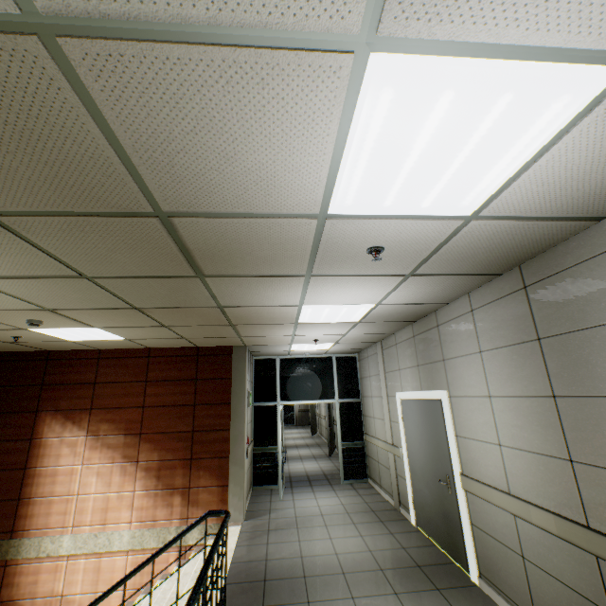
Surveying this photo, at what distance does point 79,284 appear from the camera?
2.88 m

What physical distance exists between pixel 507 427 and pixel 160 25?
3912 mm

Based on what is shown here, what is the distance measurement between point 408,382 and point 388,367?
958mm

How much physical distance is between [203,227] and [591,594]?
153 inches

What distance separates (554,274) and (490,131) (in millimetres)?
1806

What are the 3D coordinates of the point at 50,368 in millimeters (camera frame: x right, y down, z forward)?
(-5150, 1343, 6184)

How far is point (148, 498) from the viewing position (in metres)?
5.66

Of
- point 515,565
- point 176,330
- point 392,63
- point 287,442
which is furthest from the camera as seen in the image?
point 287,442

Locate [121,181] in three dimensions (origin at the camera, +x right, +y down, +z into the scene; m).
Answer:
(-0.94, -0.63, 1.56)

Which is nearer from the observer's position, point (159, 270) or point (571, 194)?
point (571, 194)

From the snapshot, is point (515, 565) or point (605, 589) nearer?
point (605, 589)

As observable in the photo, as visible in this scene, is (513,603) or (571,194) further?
(513,603)

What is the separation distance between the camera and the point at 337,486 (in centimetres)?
756

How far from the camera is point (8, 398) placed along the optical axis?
5.97 metres

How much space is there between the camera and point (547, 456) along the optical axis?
2.62 meters

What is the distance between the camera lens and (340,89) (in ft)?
3.73

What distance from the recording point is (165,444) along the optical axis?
5941 millimetres

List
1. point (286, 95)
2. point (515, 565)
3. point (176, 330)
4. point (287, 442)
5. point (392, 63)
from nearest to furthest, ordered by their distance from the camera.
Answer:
point (392, 63), point (286, 95), point (515, 565), point (176, 330), point (287, 442)

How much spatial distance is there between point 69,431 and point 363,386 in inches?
260

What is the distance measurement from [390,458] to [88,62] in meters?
7.04

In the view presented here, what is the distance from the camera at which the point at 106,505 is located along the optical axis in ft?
18.3

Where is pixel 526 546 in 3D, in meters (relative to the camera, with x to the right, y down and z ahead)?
(2.11, 2.29, 2.85)

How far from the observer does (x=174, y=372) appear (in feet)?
20.8
